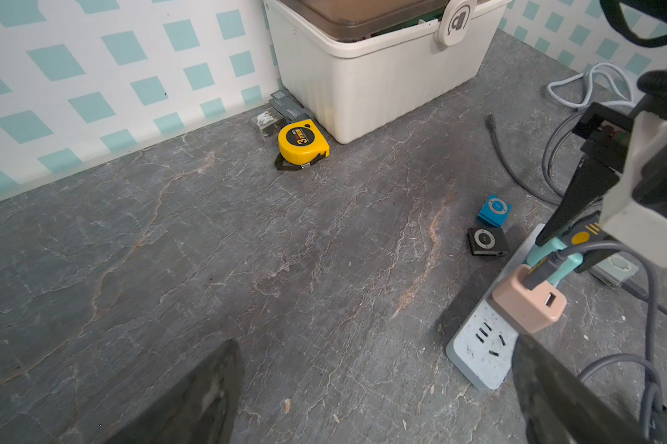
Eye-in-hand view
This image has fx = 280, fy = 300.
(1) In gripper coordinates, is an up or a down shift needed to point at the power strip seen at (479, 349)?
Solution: Down.
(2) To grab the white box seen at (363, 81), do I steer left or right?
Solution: Left.
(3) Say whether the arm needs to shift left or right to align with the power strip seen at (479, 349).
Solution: Right.
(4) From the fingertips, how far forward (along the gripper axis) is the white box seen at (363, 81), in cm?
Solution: 27.1 cm.
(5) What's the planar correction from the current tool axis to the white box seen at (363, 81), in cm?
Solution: Left 1.2 cm; up 5.9 cm.
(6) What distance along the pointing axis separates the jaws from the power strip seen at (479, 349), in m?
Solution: 0.090 m.
